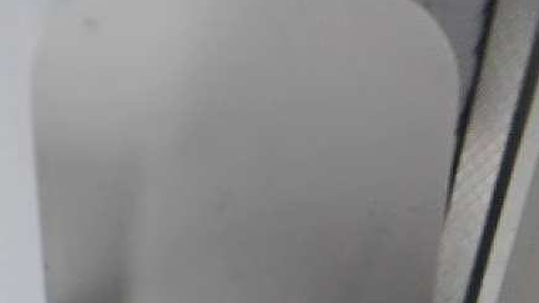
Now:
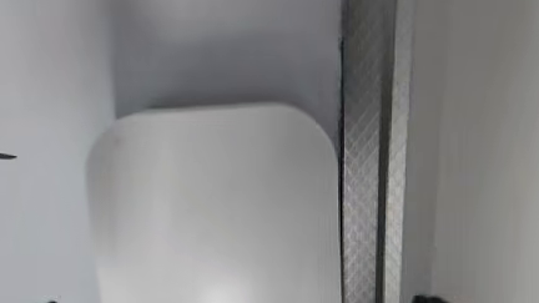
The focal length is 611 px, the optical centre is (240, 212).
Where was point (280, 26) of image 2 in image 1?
out of view
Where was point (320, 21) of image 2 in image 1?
out of view
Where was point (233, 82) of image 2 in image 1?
out of view
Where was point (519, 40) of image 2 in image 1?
out of view
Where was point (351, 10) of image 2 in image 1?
out of view
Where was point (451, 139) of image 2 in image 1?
out of view
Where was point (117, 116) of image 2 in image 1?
out of view
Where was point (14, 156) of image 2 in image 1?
out of view
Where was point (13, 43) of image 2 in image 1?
out of view
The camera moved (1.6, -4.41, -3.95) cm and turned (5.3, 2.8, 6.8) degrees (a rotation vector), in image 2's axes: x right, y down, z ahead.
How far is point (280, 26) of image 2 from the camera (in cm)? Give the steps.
In image 1: out of view, so can't triangulate
Depth ~ 16.1 cm
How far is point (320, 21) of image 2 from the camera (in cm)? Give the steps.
In image 1: out of view, so can't triangulate
Depth ~ 16.0 cm
